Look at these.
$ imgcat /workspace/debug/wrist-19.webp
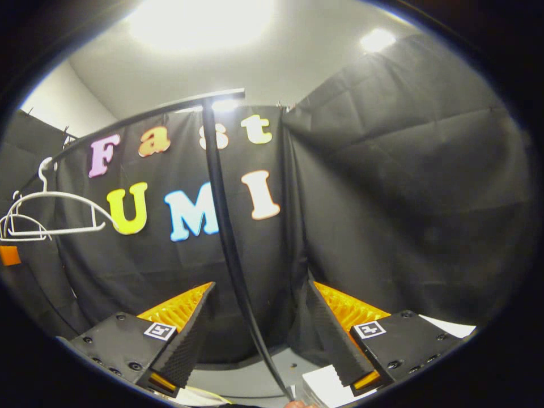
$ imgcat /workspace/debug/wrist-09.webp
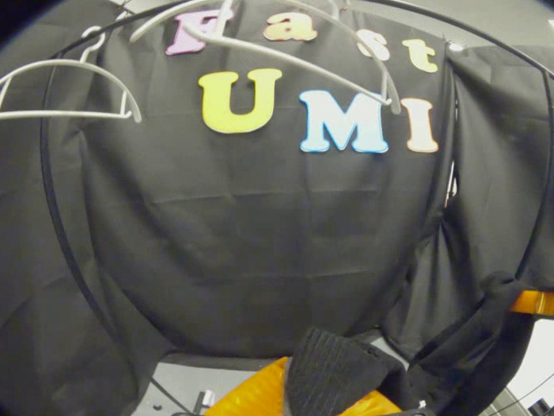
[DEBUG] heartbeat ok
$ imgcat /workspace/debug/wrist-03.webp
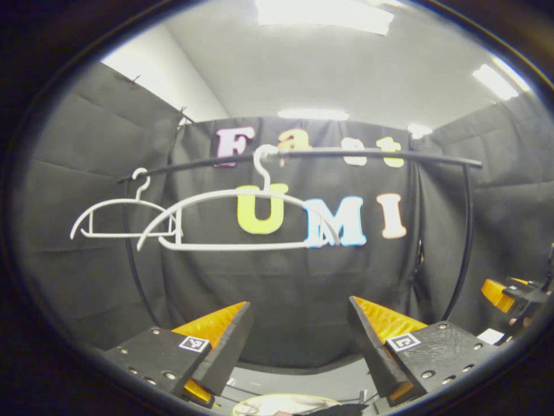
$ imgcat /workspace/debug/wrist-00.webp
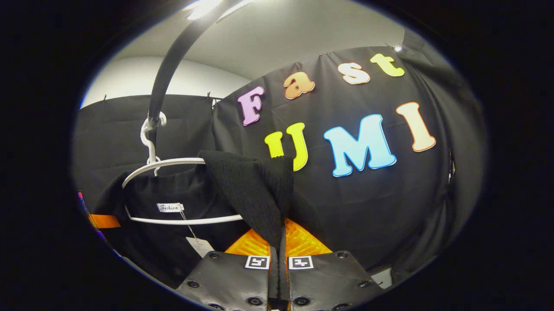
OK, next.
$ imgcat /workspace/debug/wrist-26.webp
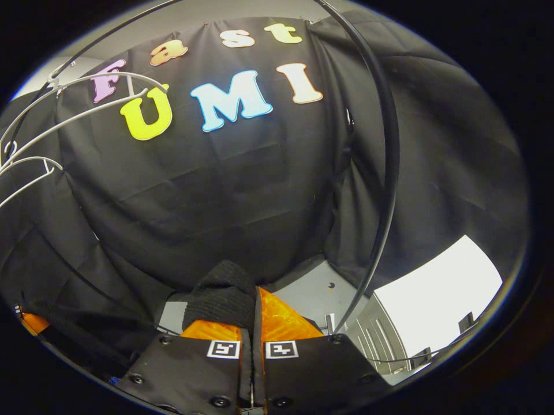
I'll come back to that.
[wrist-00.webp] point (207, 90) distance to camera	203.2cm
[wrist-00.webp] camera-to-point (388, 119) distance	51.1cm
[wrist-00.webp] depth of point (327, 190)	66.8cm
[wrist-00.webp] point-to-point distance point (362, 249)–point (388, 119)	80.6cm
